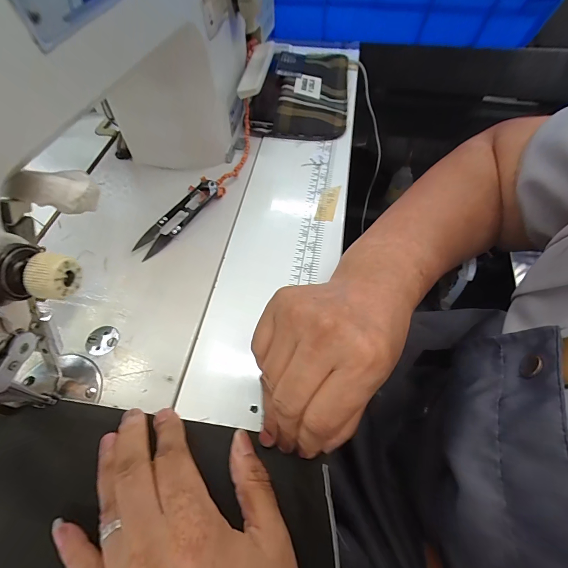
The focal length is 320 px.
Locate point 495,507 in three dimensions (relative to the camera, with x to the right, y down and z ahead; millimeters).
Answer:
(115, 122, 175)

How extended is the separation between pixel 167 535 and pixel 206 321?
0.142 m

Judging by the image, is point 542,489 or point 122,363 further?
point 122,363

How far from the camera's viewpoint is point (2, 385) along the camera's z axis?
163mm

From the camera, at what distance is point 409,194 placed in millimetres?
280

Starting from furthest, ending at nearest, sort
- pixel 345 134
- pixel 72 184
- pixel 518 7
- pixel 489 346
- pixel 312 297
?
1. pixel 518 7
2. pixel 345 134
3. pixel 489 346
4. pixel 312 297
5. pixel 72 184

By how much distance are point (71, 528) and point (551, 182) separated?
378 mm

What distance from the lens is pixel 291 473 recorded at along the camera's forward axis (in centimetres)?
20.2

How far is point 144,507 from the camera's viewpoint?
0.157 m

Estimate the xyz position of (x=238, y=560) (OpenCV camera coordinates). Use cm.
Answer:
(-2.1, 12.6, 14.6)

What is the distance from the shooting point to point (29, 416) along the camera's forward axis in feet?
0.715

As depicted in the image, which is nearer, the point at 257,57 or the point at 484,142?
the point at 484,142

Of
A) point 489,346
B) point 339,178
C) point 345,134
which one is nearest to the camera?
point 489,346

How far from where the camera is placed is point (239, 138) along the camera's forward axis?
1.298 ft

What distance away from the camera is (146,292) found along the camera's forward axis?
274 millimetres

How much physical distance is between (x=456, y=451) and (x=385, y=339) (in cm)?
10.2

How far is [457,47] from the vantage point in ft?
1.876

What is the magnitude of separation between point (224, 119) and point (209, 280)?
0.181 m

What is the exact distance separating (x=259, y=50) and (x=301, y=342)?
35.9 centimetres

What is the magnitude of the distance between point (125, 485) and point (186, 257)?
18.3 centimetres

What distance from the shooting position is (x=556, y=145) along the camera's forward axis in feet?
0.760

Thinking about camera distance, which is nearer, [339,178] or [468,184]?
[468,184]

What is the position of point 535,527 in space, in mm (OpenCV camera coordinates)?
(124, 120, 159)
